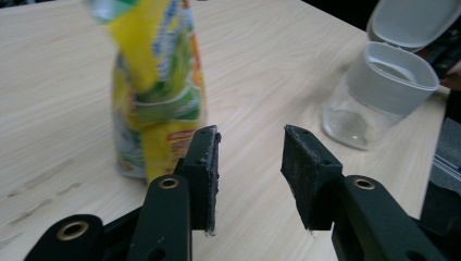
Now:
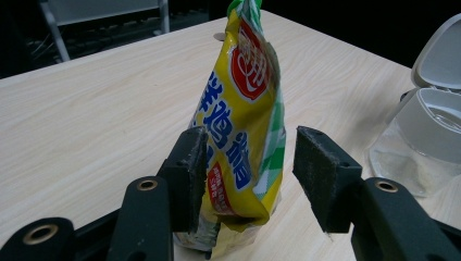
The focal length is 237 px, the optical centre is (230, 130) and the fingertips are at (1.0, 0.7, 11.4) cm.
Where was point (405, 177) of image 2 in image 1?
[352, 132]
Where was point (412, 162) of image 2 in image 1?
[360, 118]
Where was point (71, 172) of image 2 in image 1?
[19, 108]
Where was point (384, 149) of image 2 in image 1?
[336, 106]
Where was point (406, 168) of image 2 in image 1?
[354, 124]
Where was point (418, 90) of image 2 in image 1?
[367, 44]
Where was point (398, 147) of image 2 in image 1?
[348, 103]
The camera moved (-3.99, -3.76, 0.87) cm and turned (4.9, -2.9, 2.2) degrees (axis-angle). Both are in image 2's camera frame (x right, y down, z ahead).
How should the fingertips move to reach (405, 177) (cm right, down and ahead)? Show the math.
Match in image 1: (352, 132)
Lens distortion: small
Without the rotation = (352, 132) rotated by (-4.9, 2.9, -2.2) degrees = (368, 148)
Disparity in x = 368 - 405 = -37 px
Pixels from centre = 368 - 230 = 138 px
Depth = (focal length * move right - pixels from centre * move ahead) / disparity = (237 * (-3.99) - 138 * 0.87) / (-37) = (-945.63 - 120.06) / (-37) = -1065.69 / (-37) = 28.8 cm
Right of the camera: about 21.4 cm
Down from the camera: about 5.8 cm
Offset = (right, down, depth) - fingertips = (21.4, 5.8, 28.8) - (1.0, 0.7, 11.4) = (20.4, 5.1, 17.4) cm
Would closing now pinch that exact spot? no
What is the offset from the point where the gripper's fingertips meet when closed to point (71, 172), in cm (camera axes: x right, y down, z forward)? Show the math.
Match in image 1: (19, 108)
Lens distortion: small
Without the rotation = (19, 108) rotated by (-4.9, 2.9, -2.2) degrees = (40, 136)
Disparity in y = 136 - 172 = -36 px
Pixels from centre = 136 - 130 = 6 px
Depth = (focal length * move down - pixels from centre * move ahead) / disparity = (237 * (-3.76) - 6 * 0.87) / (-36) = (-891.12 - 5.22) / (-36) = -896.34 / (-36) = 24.9 cm
Right of the camera: about -17.0 cm
Down from the camera: about 4.4 cm
Offset = (right, down, depth) - fingertips = (-17.0, 4.4, 24.9) - (1.0, 0.7, 11.4) = (-18.0, 3.7, 13.5) cm
Would closing now pinch that exact spot? no
